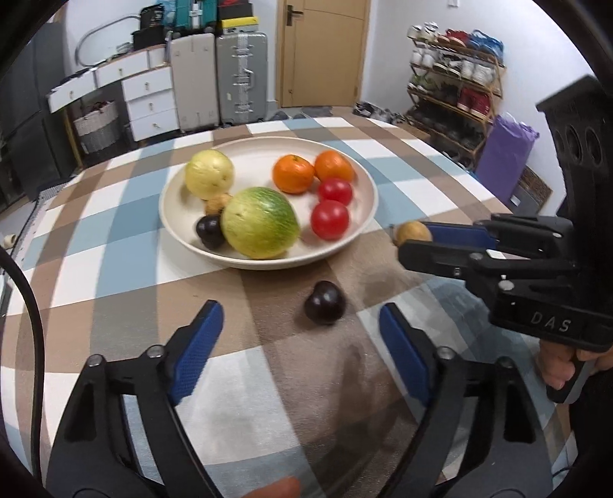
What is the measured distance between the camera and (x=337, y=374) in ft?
0.403

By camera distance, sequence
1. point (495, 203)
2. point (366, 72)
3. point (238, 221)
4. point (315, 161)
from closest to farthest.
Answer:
point (238, 221)
point (315, 161)
point (495, 203)
point (366, 72)

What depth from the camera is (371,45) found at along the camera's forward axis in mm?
2117

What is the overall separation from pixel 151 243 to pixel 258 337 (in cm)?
13.7

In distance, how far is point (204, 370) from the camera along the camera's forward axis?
0.392 ft

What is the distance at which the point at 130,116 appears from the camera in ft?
4.214

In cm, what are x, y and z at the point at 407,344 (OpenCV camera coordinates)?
(4.1, 4.0, 7.7)

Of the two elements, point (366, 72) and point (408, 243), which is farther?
point (366, 72)

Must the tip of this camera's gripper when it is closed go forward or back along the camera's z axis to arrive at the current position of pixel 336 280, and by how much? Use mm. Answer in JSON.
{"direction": "forward", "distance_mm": 41}

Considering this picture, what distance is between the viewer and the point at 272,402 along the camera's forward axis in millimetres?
109

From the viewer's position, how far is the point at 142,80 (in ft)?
3.684

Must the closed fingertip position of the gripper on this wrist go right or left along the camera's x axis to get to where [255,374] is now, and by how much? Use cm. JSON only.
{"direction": "left", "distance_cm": 2.6}

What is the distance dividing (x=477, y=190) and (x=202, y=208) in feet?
1.294

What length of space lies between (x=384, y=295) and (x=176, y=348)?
0.461 feet

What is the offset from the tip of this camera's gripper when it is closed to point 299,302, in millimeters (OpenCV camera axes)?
(-1, 8, 28)

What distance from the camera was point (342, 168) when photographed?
0.228 meters

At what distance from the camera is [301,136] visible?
14.05 inches

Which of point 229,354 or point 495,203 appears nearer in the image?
point 229,354

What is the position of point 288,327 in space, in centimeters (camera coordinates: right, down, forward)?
(-0.8, 5.7, 14.5)

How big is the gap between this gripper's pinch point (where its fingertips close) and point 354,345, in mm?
48

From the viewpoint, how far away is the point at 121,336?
0.125 m

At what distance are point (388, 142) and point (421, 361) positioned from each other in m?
0.392

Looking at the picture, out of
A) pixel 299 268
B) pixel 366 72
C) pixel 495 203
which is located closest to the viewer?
pixel 299 268

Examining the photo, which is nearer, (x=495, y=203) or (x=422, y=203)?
(x=422, y=203)

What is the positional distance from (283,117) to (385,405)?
2.106 m

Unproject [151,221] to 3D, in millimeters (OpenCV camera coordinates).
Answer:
(-156, -20, 211)

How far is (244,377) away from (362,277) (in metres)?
0.110
